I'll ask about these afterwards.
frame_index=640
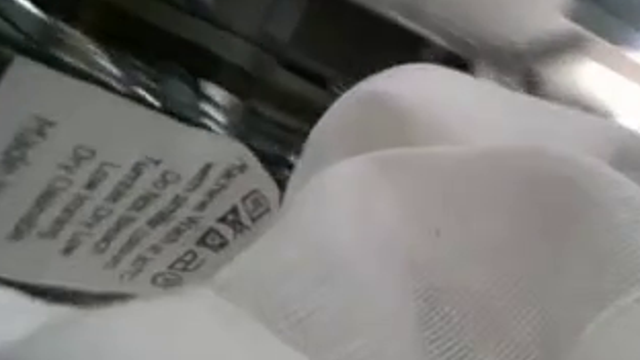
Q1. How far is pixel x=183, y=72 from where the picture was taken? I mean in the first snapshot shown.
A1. roughly 14.5 ft

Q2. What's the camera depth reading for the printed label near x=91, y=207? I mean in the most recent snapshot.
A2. roughly 0.8 ft

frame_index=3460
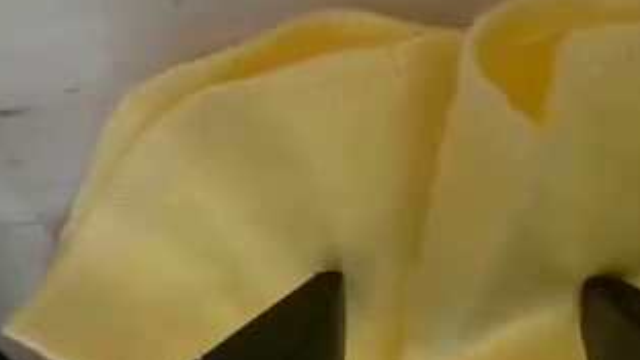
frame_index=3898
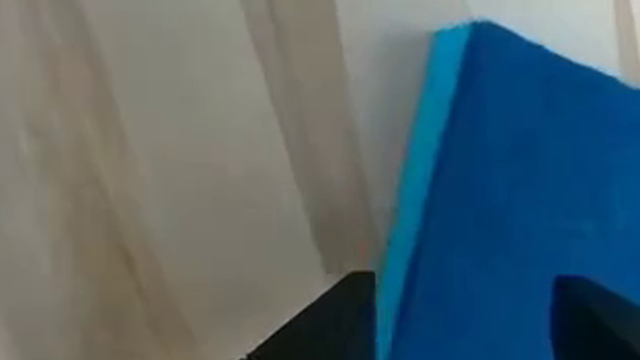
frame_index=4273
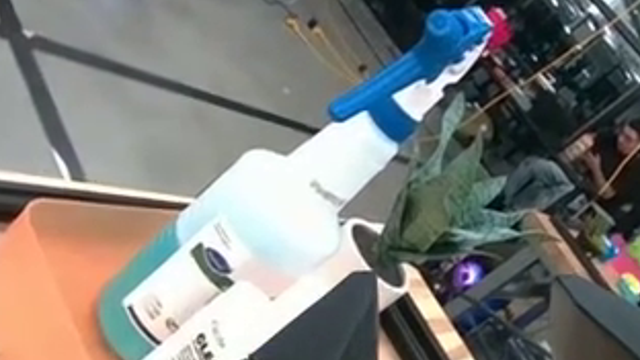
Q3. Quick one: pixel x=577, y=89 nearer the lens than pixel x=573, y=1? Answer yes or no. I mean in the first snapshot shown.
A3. no

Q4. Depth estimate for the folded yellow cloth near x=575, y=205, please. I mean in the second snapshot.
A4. roughly 0.3 ft

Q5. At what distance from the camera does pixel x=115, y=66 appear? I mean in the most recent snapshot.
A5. roughly 8.3 ft

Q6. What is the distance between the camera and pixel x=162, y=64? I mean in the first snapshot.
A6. roughly 14.4 ft

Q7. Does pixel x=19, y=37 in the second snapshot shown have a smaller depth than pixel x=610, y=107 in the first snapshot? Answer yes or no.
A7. yes

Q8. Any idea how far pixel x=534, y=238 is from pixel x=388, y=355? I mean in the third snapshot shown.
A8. roughly 0.1 ft

